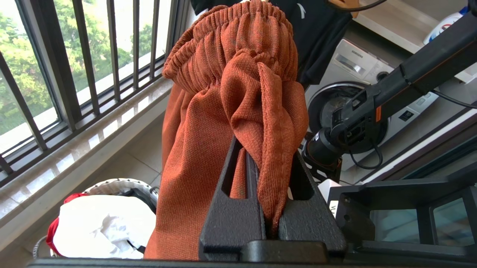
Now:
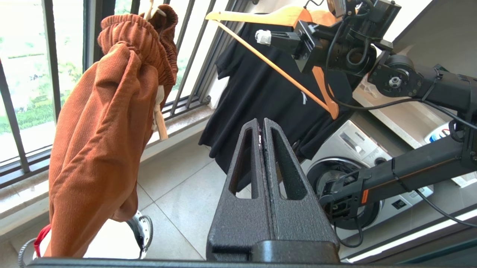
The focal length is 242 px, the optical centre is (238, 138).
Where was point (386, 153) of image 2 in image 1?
[387, 65]
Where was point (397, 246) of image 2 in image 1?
[407, 158]
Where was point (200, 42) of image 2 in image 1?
out of view
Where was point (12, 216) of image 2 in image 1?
[15, 221]
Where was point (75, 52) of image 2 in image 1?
[7, 24]
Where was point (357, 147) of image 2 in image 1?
[356, 67]
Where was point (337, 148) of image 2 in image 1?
[334, 73]
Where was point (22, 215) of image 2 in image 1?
[25, 217]
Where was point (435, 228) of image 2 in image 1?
[442, 132]
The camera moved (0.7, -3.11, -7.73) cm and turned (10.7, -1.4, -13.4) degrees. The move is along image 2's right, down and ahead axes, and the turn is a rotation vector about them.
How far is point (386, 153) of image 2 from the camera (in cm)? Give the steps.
Match in image 1: (387, 65)
Lens distortion: small
With the camera's turn undone = (387, 65) rotated by (-10.7, 1.4, 13.4) degrees = (399, 147)
Parallax in x = 399 - 386 = 13 px
Pixels from centre = 399 - 238 = 161 px
Depth = (focal length * move right - pixels from centre * move ahead) / parallax = (242 * 0.7 - 161 * (-7.73)) / 13 = (169.4 - (-1244.53)) / 13 = 1413.93 / 13 = 108.8 cm
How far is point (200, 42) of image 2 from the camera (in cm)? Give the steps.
Match in image 1: out of view, so can't triangulate
Depth ≈ 138.8 cm
